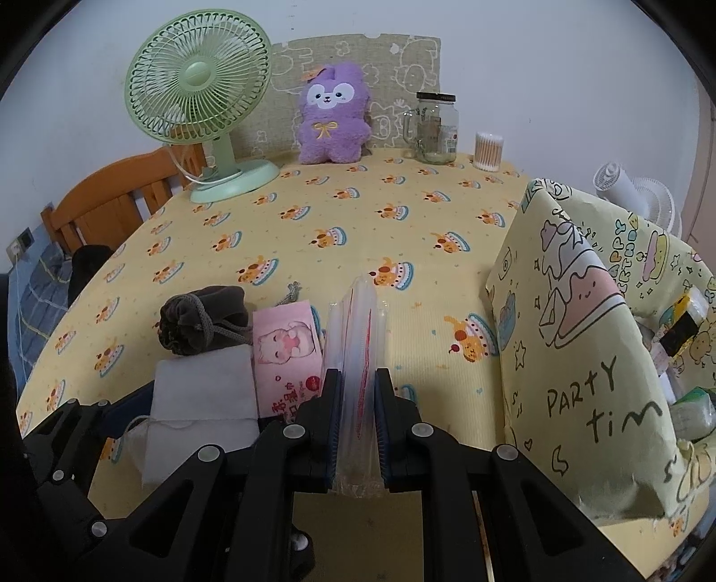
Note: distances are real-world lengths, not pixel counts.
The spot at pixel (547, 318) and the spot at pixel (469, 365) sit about 7.3 centimetres from each other.
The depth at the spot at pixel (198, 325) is 14.3 centimetres.
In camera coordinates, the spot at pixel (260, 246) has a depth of 26.2 centimetres.
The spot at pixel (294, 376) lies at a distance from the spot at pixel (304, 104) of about 50.8 centimetres.
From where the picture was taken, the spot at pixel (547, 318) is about 8.9 centimetres away.
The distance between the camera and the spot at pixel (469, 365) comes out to 15.6 centimetres.
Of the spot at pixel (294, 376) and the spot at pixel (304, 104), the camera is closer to the spot at pixel (294, 376).
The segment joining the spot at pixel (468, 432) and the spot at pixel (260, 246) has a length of 24.2 centimetres.
